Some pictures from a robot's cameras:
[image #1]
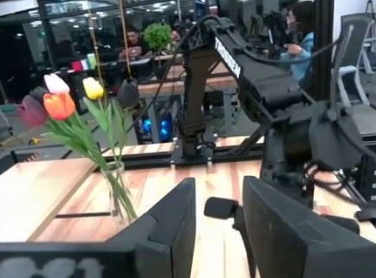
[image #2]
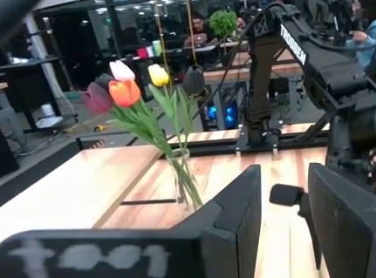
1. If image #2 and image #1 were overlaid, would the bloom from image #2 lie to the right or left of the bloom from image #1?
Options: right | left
right
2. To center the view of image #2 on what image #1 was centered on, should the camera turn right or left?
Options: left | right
right
